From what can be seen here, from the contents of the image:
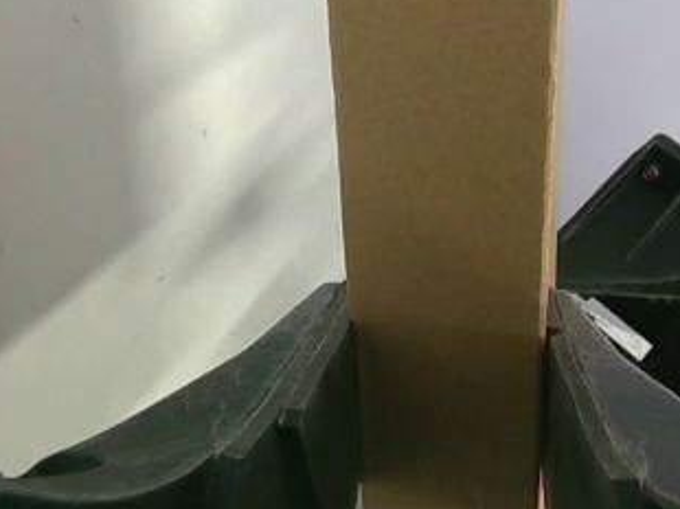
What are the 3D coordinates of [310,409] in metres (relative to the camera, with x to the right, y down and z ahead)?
(-0.003, 0.017, 0.100)

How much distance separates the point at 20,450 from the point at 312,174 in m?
0.25

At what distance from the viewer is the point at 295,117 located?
0.46 meters

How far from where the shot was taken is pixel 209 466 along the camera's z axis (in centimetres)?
7.5

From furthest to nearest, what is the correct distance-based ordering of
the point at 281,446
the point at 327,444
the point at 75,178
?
the point at 75,178, the point at 327,444, the point at 281,446

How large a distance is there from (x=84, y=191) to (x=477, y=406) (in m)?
0.20

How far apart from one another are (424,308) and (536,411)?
0.02m

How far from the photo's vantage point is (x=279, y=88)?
434mm

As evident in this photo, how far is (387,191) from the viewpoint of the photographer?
11.4cm

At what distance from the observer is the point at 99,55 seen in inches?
11.47

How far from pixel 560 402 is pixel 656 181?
22.9 cm

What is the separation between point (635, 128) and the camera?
820 millimetres

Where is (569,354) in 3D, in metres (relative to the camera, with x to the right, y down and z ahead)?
(0.029, 0.013, 0.107)

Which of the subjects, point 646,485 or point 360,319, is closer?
point 646,485

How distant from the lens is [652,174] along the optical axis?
30.9 centimetres

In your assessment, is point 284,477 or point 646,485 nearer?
point 646,485

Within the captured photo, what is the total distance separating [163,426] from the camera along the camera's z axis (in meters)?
0.09

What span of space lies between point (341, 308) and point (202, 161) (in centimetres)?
25.0

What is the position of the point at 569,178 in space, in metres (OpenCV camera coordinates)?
(0.238, -0.078, 0.866)

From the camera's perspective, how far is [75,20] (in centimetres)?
27.8

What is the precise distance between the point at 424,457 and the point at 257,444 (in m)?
0.06

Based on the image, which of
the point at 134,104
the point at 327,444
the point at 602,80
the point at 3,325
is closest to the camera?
the point at 327,444

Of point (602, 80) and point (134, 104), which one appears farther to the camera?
point (602, 80)
